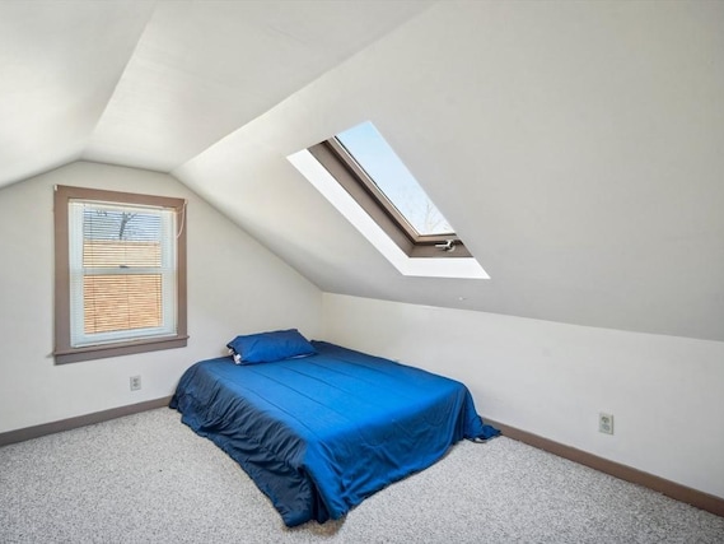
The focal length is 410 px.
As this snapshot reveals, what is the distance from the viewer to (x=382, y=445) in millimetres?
2316

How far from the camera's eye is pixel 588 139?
4.70 ft

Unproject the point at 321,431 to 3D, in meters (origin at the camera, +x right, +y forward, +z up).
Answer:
(-0.21, 2.17, -0.85)

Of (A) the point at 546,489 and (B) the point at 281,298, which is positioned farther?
(B) the point at 281,298

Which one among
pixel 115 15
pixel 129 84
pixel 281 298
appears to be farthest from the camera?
pixel 281 298

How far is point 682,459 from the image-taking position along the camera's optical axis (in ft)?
6.91

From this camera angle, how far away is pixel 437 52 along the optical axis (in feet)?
4.51

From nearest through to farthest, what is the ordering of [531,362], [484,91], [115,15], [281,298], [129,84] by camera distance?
[115,15], [484,91], [129,84], [531,362], [281,298]

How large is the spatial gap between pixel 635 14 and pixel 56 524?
3023 mm

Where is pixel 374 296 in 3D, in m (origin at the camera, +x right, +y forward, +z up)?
(0.12, 3.83, -0.23)

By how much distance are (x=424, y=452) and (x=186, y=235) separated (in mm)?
2628

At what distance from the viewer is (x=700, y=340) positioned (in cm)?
204

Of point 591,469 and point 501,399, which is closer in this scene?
point 591,469

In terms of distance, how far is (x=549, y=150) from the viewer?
1.55m

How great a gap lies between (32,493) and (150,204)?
209 cm

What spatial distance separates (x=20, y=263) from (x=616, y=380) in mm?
3925

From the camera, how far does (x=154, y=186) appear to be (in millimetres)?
3430

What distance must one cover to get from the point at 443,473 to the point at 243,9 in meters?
2.44

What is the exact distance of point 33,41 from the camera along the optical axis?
39.7 inches

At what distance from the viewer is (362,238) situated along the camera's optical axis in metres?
2.91

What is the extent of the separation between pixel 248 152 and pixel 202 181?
38.2 inches

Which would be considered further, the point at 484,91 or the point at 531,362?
the point at 531,362

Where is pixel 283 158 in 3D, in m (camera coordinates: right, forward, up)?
(-0.47, 2.43, 0.67)
